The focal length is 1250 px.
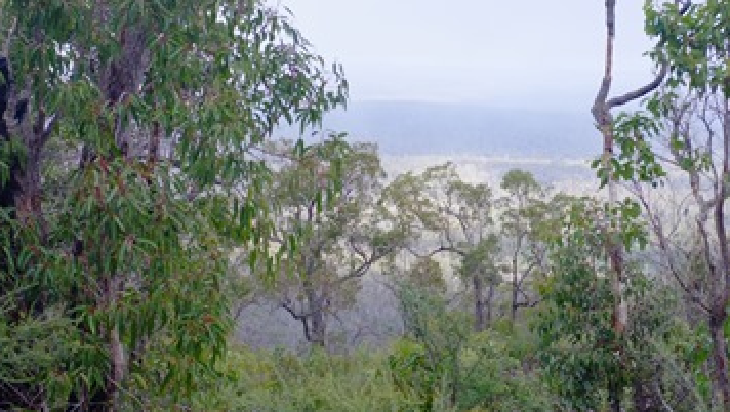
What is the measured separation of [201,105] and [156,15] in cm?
59

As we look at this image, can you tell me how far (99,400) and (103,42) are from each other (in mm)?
2092

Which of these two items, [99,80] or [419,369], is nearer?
[99,80]

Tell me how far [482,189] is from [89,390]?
20.1m

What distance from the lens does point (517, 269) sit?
25.2m

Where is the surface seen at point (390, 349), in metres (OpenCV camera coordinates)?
(0.24, 1.35, 11.67)

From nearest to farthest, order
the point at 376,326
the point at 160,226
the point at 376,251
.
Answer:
the point at 160,226, the point at 376,326, the point at 376,251

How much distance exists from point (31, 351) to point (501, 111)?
72357 mm

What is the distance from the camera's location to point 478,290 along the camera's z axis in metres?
24.8

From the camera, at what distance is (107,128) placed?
690cm

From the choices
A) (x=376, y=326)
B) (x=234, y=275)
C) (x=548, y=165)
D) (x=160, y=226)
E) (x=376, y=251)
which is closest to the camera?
(x=160, y=226)

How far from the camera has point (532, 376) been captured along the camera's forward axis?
34.1ft

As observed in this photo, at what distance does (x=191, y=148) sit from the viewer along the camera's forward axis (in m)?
6.87

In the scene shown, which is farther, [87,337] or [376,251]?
[376,251]

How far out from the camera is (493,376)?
9964 mm

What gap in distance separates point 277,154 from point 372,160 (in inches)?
649

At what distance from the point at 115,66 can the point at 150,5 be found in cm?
53

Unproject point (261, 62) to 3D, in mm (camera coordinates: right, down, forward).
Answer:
(-671, -930, 8196)

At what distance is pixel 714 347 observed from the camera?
872 cm

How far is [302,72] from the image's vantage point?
847 centimetres

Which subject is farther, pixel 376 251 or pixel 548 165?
pixel 548 165

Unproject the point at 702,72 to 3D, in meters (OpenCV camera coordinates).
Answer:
(2.40, -0.95, 8.90)

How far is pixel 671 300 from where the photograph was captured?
32.4ft
